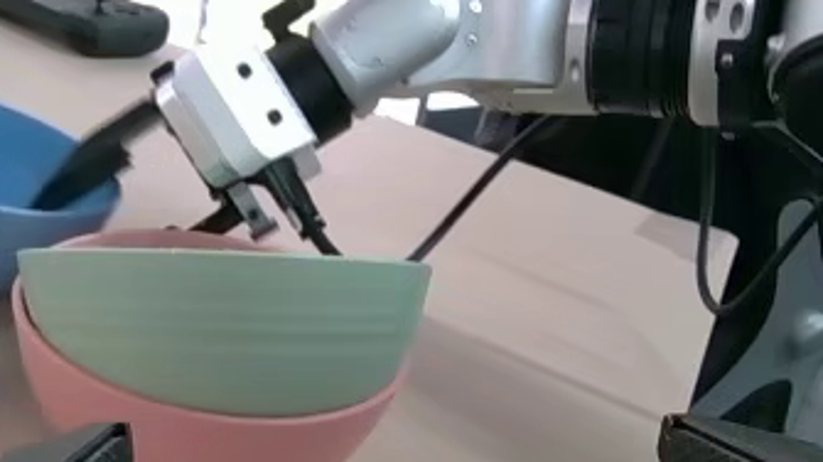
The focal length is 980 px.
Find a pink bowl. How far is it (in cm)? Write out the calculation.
Position in the image: (214, 460)
Edges: (28, 374), (352, 453)
Size in pixels = √((352 − 28)² + (453 − 374)²) = 333 px
Actual size ≈ 10.6 cm
Distance from the camera = focal length × actual size ÷ size in pixels = 980 × 10.6 ÷ 333 = 31.2 cm
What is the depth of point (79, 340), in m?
0.282
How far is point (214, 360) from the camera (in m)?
0.277
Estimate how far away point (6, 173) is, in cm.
46.1
